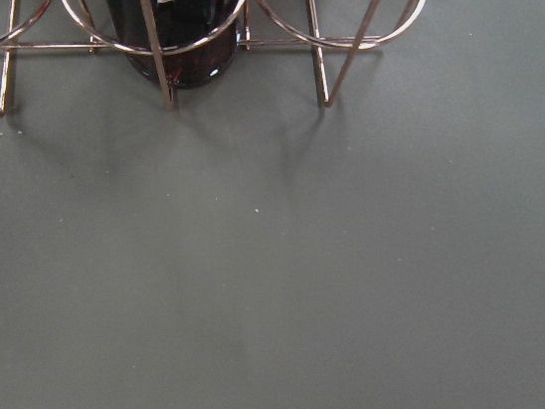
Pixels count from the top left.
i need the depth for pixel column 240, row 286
9.4 inches
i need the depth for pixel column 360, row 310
9.5 inches
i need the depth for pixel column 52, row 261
9.2 inches
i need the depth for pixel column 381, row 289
9.7 inches
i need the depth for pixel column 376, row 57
11.3 inches
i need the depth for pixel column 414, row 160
10.6 inches
